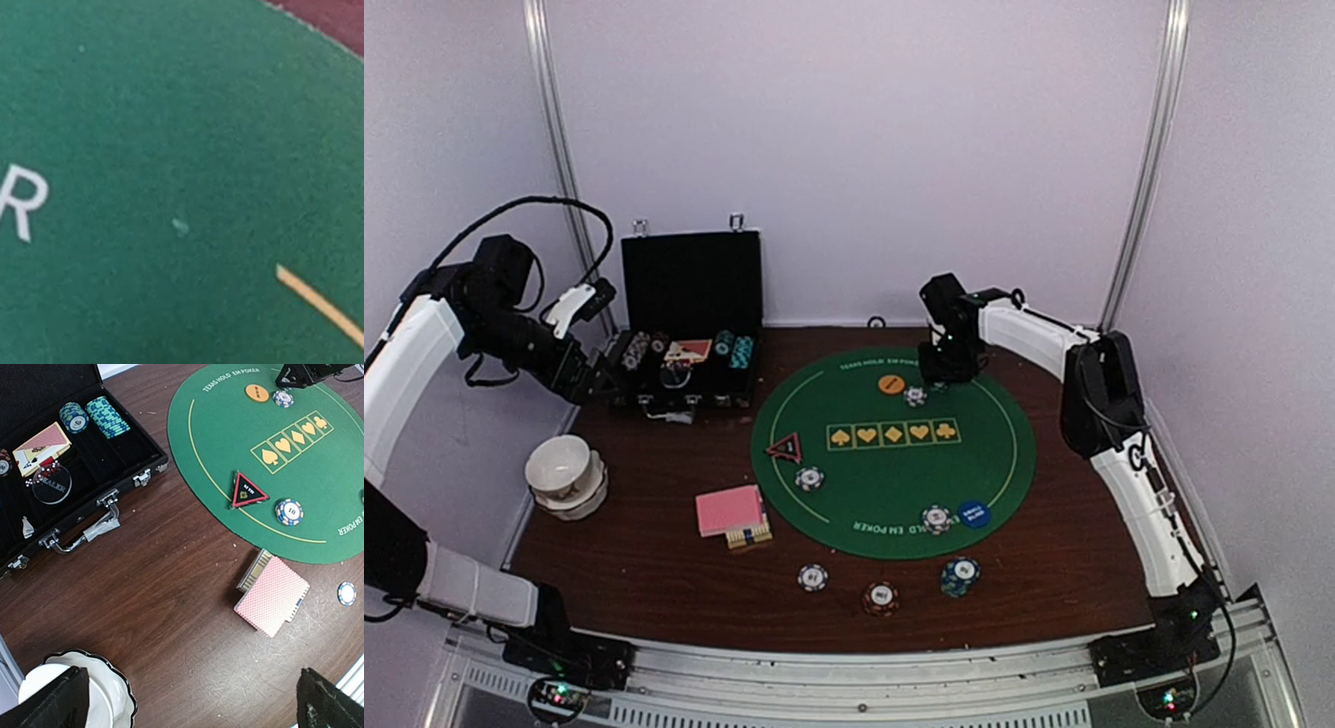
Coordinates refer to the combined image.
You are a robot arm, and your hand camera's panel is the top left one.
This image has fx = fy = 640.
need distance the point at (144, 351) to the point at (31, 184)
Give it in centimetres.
3.2 cm
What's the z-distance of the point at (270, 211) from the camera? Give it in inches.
4.0 in
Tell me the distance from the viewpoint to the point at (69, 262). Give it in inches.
3.9 in
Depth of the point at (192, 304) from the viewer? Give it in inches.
3.9 in
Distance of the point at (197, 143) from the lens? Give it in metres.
0.103 m
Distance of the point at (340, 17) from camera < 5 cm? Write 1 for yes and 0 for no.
0
